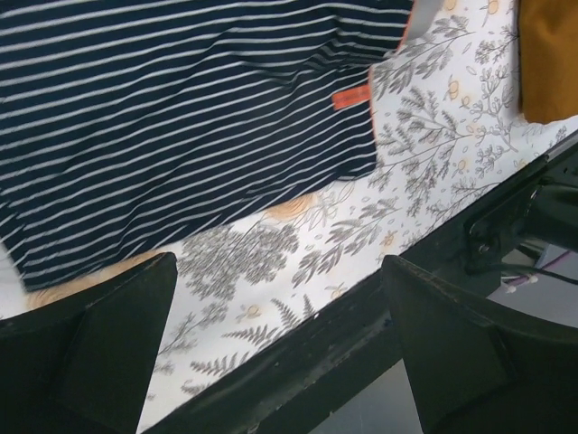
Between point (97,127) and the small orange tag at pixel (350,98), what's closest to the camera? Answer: point (97,127)
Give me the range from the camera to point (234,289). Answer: roughly 9.6 inches
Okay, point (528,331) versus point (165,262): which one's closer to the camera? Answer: point (528,331)
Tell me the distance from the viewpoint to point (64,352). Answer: roughly 2.9 inches
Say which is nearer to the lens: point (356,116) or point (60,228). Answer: point (60,228)
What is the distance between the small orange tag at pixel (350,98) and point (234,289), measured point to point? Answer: roughly 5.9 inches
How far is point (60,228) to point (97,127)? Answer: roughly 2.1 inches
